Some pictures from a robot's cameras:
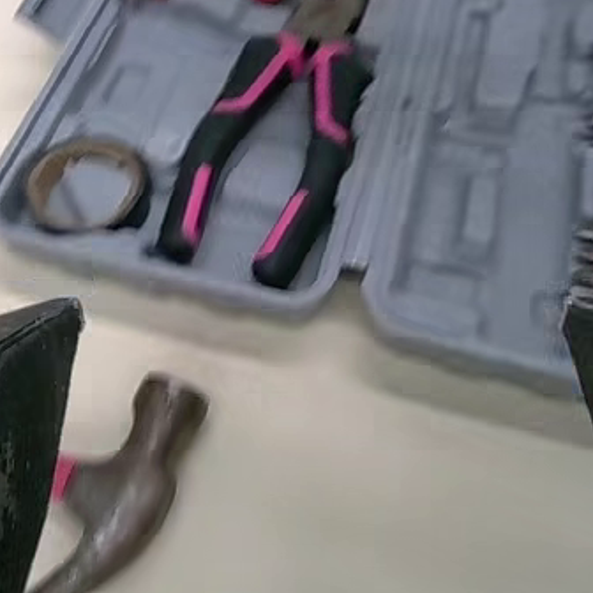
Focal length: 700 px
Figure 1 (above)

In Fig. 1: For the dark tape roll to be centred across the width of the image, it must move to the right.
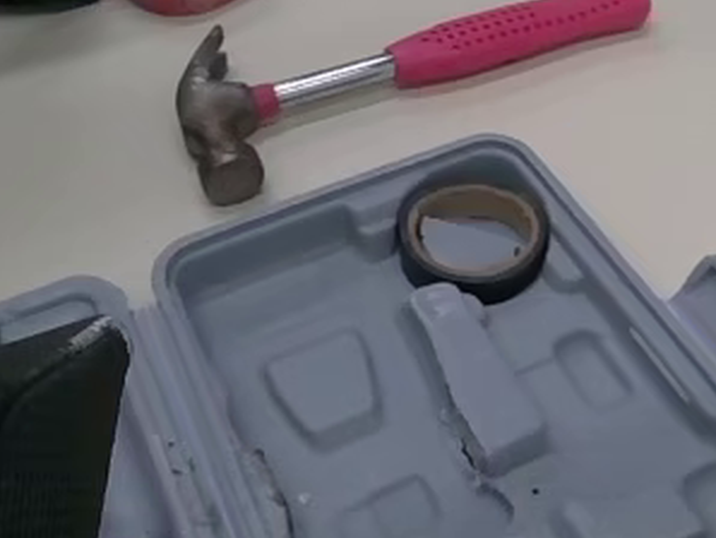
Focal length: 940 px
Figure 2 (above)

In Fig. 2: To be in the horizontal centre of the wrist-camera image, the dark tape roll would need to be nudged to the left.
